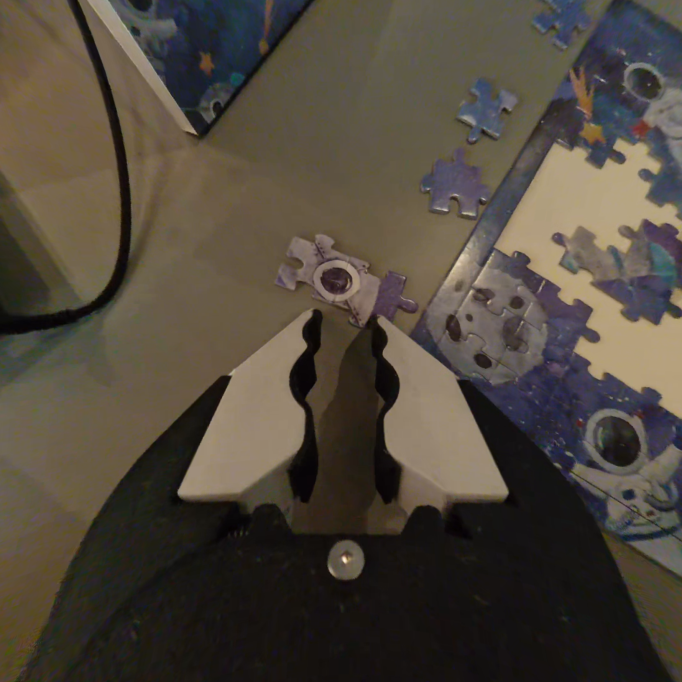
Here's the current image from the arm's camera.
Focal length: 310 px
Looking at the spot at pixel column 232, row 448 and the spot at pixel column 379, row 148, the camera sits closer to the spot at pixel column 232, row 448.
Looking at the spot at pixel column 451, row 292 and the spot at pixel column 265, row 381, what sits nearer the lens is the spot at pixel column 265, row 381.
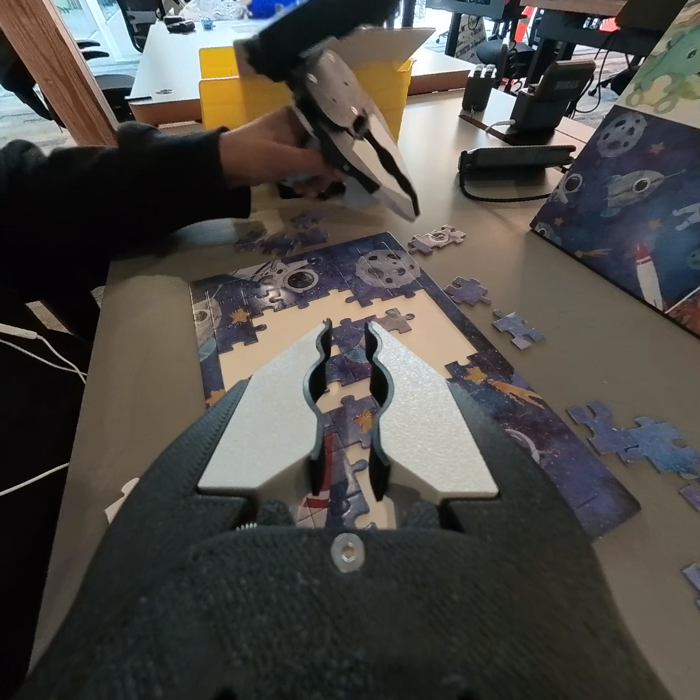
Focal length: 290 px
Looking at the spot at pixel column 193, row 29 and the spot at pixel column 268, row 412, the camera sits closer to the spot at pixel column 268, row 412.
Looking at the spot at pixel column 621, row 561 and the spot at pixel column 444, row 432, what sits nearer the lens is the spot at pixel column 444, row 432.
